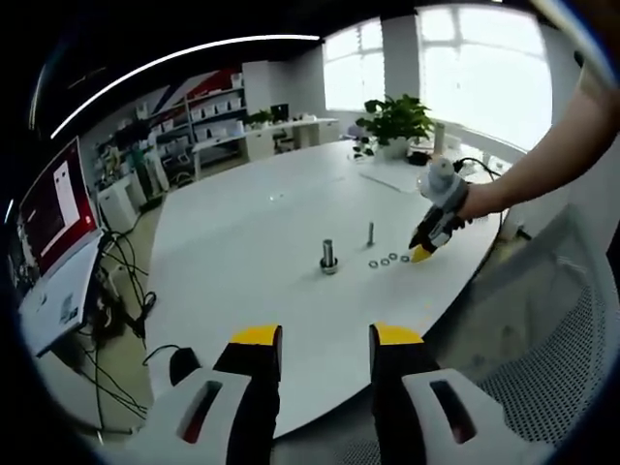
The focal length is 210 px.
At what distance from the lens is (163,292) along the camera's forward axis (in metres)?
0.36

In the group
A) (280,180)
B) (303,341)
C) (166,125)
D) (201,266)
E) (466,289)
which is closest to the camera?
(303,341)

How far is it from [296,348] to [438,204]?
316mm

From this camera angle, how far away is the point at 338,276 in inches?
15.21

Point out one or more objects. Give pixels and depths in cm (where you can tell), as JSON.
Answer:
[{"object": "red-screened monitor", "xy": [53, 208]}, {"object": "potted green plant", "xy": [396, 121], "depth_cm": 83.6}]

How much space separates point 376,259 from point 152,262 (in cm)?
61.3

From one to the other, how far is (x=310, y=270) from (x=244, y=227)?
26.1cm

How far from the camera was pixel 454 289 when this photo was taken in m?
0.33

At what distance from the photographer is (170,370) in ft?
0.67

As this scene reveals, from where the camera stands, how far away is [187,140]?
147.08 inches

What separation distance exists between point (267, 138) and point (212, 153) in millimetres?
2481

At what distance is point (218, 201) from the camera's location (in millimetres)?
713

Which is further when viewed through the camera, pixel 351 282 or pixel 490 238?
pixel 490 238

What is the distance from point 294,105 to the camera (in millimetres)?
4697

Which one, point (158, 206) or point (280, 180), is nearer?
point (280, 180)

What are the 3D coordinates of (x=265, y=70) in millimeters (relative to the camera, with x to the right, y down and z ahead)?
(-1476, -4332, 3920)

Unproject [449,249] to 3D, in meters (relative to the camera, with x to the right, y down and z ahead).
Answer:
(0.299, 0.032, 0.418)

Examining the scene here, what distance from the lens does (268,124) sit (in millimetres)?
3103
